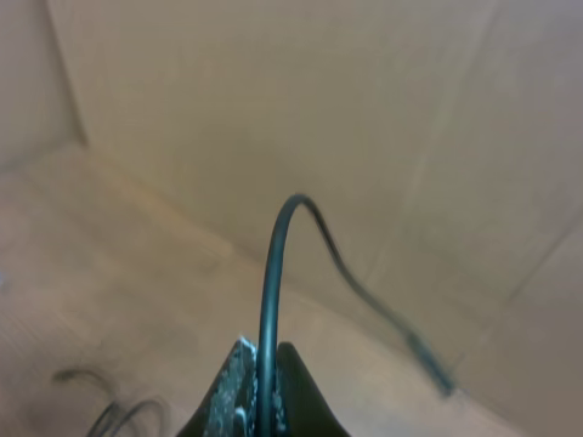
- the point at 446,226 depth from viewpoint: 42.4 cm.
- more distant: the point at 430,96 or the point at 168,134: The point at 168,134.
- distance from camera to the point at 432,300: 49.5 cm.
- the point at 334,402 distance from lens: 49.8 cm.
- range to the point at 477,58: 32.1 cm.
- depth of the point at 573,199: 33.5 cm.
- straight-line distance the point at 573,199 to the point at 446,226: 11.6 cm.
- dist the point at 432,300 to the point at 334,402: 17.7 cm.
